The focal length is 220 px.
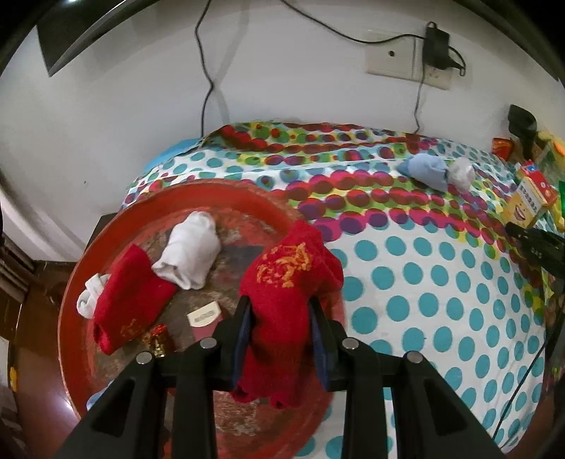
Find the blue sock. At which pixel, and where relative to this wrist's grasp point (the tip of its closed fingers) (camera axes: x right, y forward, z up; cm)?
(427, 171), offset (19.0, 8.7, 12.6)

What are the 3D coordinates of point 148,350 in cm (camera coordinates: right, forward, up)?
(-13.0, 16.9, -10.7)

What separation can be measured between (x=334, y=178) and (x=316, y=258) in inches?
7.34

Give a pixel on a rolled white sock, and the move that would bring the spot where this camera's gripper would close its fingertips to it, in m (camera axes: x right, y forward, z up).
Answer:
[190, 254], offset (-0.075, 0.044, 0.025)

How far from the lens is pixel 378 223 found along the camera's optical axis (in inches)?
8.79

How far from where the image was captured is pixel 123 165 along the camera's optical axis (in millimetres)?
407

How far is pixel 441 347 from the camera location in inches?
5.44

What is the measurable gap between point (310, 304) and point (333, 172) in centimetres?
21.6

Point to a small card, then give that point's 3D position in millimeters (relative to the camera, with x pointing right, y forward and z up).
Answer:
(203,316), at (-60, 158, -57)

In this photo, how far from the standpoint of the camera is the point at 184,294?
0.202 meters

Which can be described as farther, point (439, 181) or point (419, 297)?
point (439, 181)

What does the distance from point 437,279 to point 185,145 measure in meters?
0.398

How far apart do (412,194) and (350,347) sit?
249 millimetres

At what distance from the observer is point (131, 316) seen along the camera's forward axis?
0.160 m

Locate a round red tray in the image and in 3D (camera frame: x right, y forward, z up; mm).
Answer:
(105, 247), at (-240, 232, -5)

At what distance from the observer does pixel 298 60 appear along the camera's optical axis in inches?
9.70

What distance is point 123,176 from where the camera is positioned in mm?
435

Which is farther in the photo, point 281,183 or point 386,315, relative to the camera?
point 281,183

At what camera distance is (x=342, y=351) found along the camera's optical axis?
71mm

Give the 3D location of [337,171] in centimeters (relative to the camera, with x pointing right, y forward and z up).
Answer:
(7.9, 27.0, 9.5)

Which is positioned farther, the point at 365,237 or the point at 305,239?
the point at 365,237
